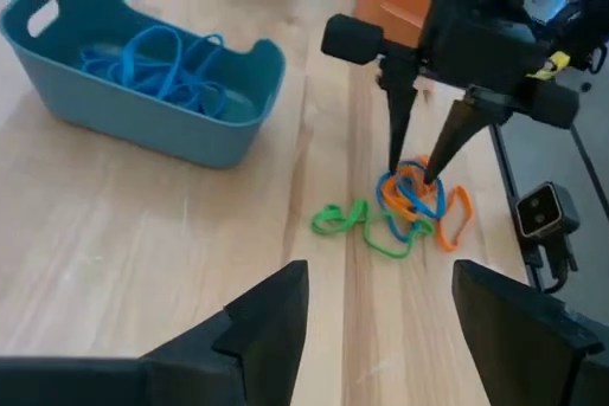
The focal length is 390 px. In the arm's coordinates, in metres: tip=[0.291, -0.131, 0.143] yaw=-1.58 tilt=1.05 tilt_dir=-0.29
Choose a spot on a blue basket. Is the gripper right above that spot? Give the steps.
Blue basket: pixel (96, 104)
Going straight down, the gripper lands at: (255, 391)
Offset right in the picture ≈ -0.127 m
Offset up in the picture ≈ 0.144 m
Picture right, in the arm's axes = (cos(yaw), sin(yaw)) = (cos(-1.58), sin(-1.58)) = (-0.009, -1.000)
Picture up, in the arm's axes = (-sin(yaw), cos(yaw)) = (1.000, -0.009)
Move = offset right * picture right + offset up * picture up = -0.127 * (-0.009, -1.000) + 0.144 * (1.000, -0.009) = (0.145, 0.126) m
Goal = tip + move = (0.291, -0.131) + (0.145, 0.126) = (0.436, -0.005) m
Length of the move = sqrt(0.145^2 + 0.126^2) = 0.192 m
Lined up (within 0.02 m)? 0.192 >= 0.02, so no
